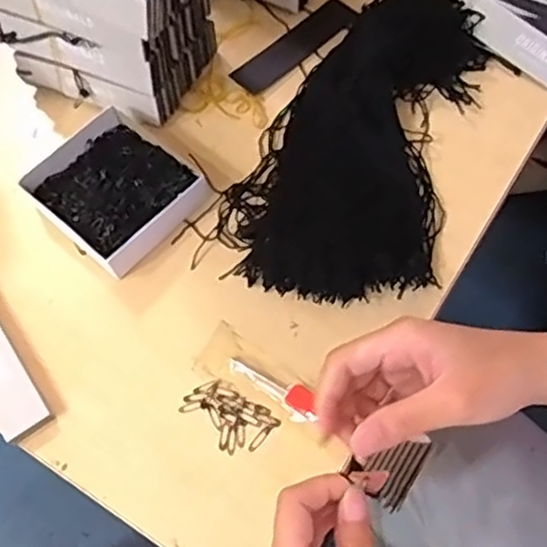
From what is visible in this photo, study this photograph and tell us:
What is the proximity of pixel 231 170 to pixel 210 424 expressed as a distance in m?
0.20

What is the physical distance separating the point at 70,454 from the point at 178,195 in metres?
0.19

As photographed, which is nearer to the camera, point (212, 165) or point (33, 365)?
point (33, 365)

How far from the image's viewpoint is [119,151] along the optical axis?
52.2 centimetres

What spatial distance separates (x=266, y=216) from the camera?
48.3 centimetres

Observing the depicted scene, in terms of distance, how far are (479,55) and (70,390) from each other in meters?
0.41

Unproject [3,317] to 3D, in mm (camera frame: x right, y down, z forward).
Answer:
(-191, 31, 472)

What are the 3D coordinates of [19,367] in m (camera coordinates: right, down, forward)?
(-0.172, 0.064, 0.451)

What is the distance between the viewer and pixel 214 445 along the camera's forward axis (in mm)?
424

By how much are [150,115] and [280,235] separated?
152 mm

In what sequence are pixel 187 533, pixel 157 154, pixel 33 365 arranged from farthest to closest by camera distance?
1. pixel 157 154
2. pixel 33 365
3. pixel 187 533

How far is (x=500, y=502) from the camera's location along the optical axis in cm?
55.2

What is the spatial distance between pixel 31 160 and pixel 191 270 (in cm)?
16.9

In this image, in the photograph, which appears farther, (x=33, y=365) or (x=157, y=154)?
(x=157, y=154)

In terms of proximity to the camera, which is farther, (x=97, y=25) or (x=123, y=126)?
(x=123, y=126)

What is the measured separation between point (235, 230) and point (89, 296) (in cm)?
11.5

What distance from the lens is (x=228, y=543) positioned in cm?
39.5

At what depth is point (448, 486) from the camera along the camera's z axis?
0.56 meters

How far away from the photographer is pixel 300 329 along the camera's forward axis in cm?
45.3

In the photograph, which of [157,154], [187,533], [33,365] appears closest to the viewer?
[187,533]

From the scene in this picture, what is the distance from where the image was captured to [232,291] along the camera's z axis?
0.47 meters

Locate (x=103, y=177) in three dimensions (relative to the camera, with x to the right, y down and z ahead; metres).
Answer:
(-0.129, -0.073, 0.509)

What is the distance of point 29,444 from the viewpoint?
43.4 centimetres
